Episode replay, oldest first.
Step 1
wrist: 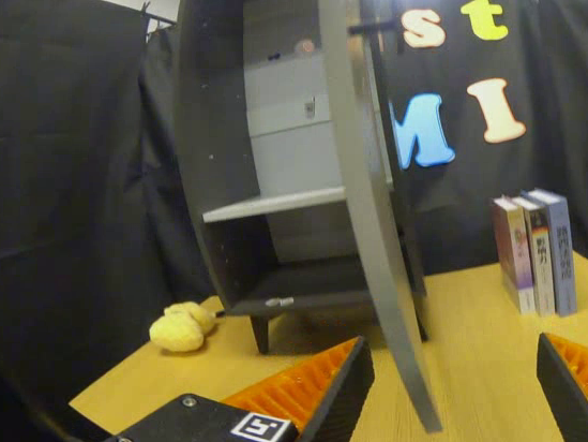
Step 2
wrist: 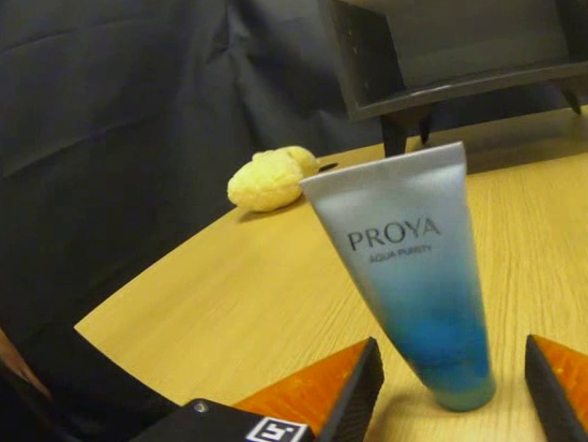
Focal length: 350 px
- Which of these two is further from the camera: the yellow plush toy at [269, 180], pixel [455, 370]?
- The yellow plush toy at [269, 180]
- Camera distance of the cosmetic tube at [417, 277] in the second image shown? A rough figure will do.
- 4 in
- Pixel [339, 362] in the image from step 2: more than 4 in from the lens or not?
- Yes
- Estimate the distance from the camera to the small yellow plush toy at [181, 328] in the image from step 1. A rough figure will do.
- 29 in
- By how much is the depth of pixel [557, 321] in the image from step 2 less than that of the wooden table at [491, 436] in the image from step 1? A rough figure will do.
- 6 in
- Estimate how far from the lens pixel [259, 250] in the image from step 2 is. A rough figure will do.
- 18 in
